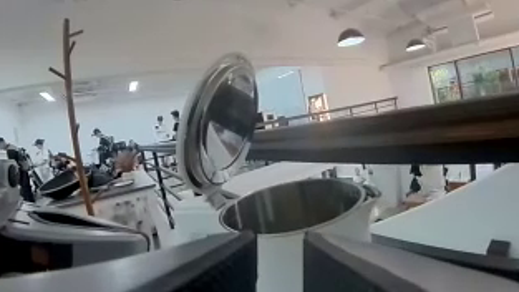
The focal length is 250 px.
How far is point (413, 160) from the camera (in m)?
0.32
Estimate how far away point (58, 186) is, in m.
1.47
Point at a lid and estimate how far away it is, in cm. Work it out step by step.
Position in the image: (218, 123)
Edges: (200, 192), (235, 53)
Size in pixels = √((235 - 200)² + (192 - 53)²) = 143 px
Real size ≈ 12.5 cm
Depth = focal length · real size / size in pixels = 250 · 12.5 / 143 = 21.9 cm
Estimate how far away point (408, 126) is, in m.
0.31
